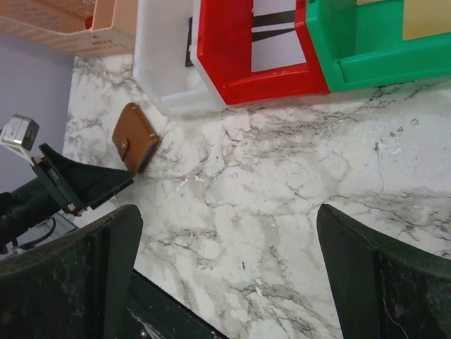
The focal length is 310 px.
When adding a border on one side to centre the green bin at pixel (366, 56), which side gets the border, right or left?
1) right
2) left
Answer: 1
Ignoring the half of the frame that the gold credit card at pixel (433, 17) is missing from, which half remains to look at, right or left?
1) left
2) right
Answer: 2
Between saying the gold credit card at pixel (433, 17) is on the photo's right and saying it is on the photo's left, which is the mistake, the first or the second?
1) the first
2) the second
Answer: 2
Pulling the brown card holder at pixel (136, 140) to centre it in the picture: is the leading edge its left or right side?
1) right
2) left
Answer: 1
